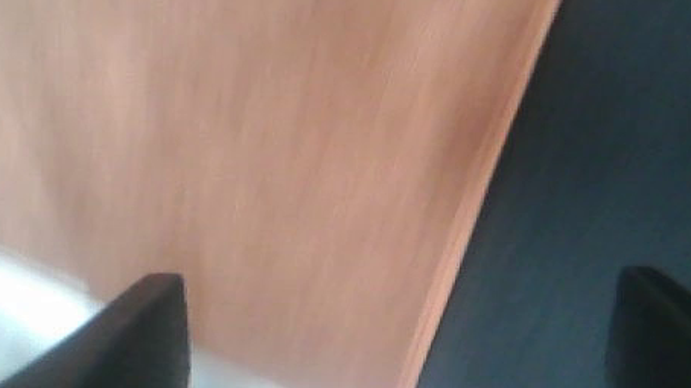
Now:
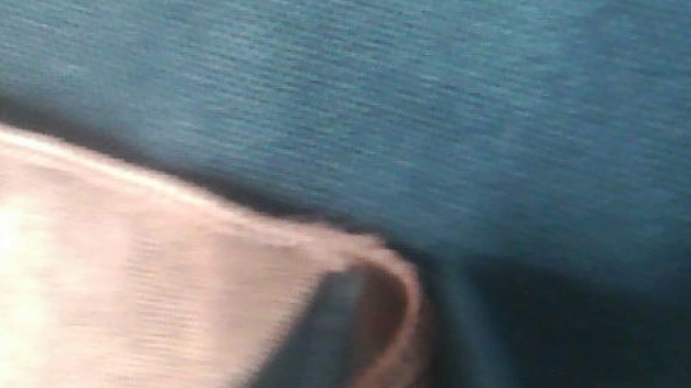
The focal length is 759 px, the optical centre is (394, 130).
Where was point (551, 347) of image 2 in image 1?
on the gripper
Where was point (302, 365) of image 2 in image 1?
on the gripper
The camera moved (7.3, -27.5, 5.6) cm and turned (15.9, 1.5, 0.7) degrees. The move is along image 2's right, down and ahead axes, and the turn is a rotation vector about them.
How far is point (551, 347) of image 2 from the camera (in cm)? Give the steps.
Same point in image 1: it moves with the camera, so can't triangulate
Depth ≈ 10.8 cm
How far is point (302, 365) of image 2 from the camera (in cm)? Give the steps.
Same point in image 1: it moves with the camera, so can't triangulate
Depth ≈ 8.7 cm
